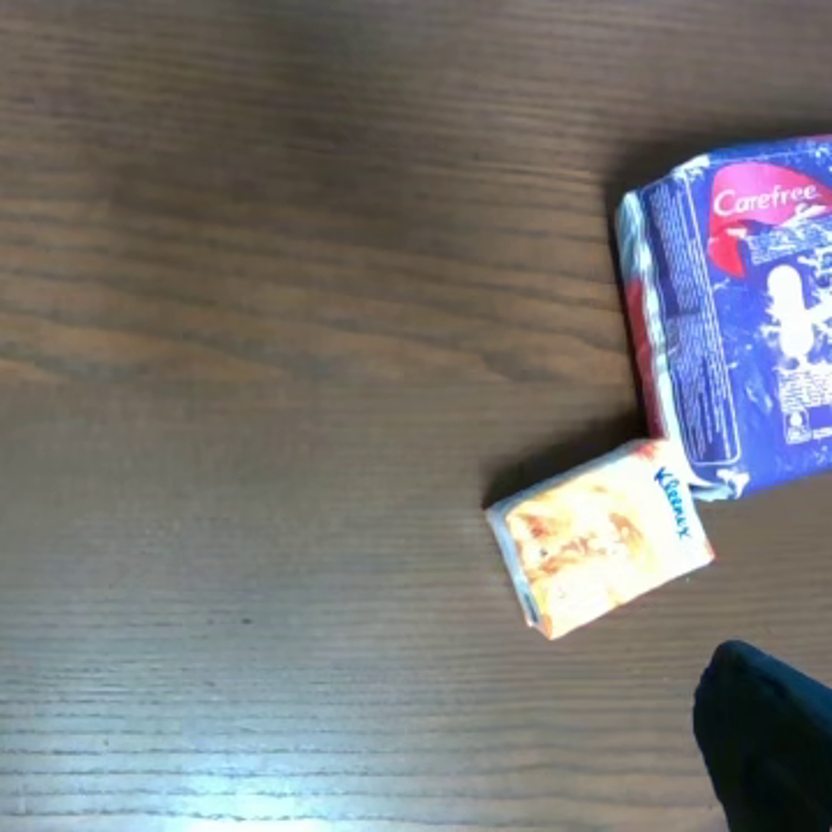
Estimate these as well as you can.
[request] For a grab at the centre of this view, which way should the robot correct to get the purple-pink pack, left or right?
[reply] right
[request] Which of the snack wrapper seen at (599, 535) or the purple-pink pack survives longer if the picture is cropped downward from its top?
[reply] the snack wrapper
[request] From the camera's view, which side of the purple-pink pack should I push, right or left, to slide it away from the snack wrapper?
[reply] left
[request] If you convert top-origin pixel y to y-up coordinates using y' = height - y, which has the larger y', the snack wrapper or the purple-pink pack?
[reply] the purple-pink pack
[request] To slide the snack wrapper away from the centre of the photo, which side of it should I push, left or right?
[reply] left
[request] Would a positive result for the width of the snack wrapper minus the width of the purple-pink pack indicate a calculation mistake?
[reply] yes
